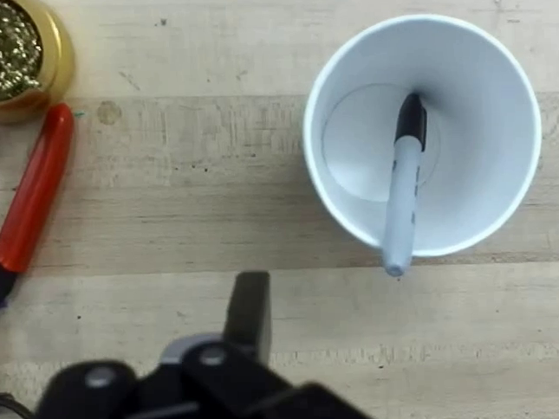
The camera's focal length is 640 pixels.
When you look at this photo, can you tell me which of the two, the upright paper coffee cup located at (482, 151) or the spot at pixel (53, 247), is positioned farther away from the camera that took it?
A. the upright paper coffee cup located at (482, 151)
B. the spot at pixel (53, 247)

B

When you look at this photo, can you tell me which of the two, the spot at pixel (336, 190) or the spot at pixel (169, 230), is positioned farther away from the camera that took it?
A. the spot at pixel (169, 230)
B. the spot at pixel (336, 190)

A

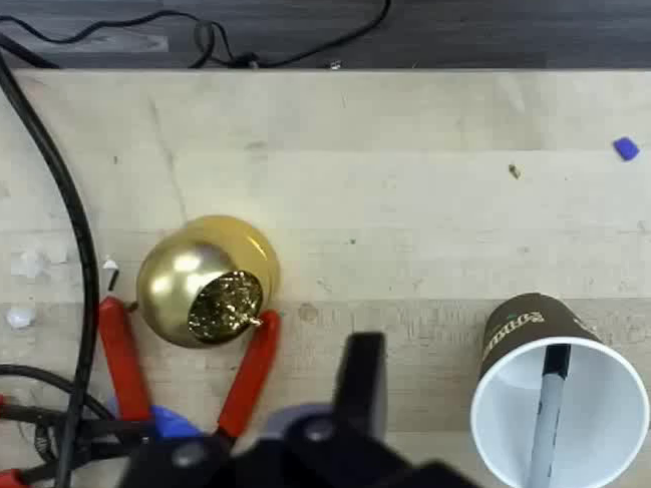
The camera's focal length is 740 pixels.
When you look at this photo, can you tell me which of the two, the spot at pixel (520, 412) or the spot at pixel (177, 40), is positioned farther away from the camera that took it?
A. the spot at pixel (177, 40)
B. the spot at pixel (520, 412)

A

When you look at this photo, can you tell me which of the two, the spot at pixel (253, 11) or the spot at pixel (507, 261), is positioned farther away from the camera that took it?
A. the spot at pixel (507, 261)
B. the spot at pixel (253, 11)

B

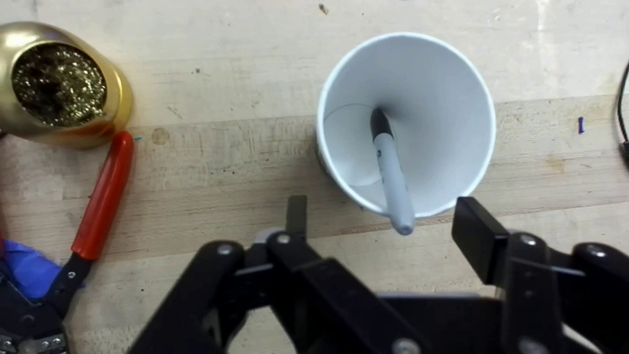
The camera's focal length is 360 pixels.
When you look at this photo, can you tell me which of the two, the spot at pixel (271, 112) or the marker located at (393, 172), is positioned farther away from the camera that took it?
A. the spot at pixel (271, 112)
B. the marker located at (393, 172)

A

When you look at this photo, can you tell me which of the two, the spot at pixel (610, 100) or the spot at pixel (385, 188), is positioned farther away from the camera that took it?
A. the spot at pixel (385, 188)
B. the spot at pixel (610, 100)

B

